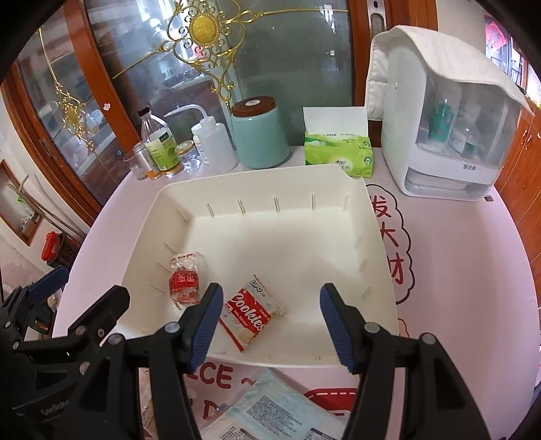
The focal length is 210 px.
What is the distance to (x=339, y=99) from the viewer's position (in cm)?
37.1

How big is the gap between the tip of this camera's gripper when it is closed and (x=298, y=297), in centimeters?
13.8

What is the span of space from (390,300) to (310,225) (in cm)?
18.2

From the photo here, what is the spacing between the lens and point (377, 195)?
32.9 cm

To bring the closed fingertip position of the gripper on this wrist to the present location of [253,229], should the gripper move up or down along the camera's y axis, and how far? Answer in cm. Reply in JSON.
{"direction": "up", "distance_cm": 4.1}

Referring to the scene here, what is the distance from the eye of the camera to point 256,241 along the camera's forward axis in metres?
0.315

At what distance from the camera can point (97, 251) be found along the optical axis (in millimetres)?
380

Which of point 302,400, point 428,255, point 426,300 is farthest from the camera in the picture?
point 428,255

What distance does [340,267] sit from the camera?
26.7 centimetres

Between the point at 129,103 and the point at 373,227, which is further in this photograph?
the point at 129,103

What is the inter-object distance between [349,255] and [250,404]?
228mm

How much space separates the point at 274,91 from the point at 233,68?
10.5 centimetres

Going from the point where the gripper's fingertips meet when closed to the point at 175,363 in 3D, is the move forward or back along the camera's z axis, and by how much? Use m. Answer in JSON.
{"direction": "back", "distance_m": 0.072}

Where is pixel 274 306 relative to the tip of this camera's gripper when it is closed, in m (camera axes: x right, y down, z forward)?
(0.002, 0.051, 0.108)

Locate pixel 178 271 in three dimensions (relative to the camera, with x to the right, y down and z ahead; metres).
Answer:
(-0.135, 0.055, 0.274)

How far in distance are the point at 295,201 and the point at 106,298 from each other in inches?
11.10

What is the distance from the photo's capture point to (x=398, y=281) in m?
0.238

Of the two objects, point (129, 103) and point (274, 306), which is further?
point (129, 103)

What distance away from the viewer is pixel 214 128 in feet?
1.190

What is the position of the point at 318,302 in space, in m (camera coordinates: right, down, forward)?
(0.060, 0.088, 0.246)

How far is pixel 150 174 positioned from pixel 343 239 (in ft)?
1.656

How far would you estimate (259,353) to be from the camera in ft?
0.718

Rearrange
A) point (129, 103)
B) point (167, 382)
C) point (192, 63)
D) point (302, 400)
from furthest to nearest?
point (129, 103), point (192, 63), point (302, 400), point (167, 382)

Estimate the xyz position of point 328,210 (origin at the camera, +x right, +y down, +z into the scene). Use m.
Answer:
(0.091, -0.035, 0.321)

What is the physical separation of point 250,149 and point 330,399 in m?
0.424

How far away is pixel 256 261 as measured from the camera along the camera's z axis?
29.5 centimetres

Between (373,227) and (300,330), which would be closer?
(373,227)
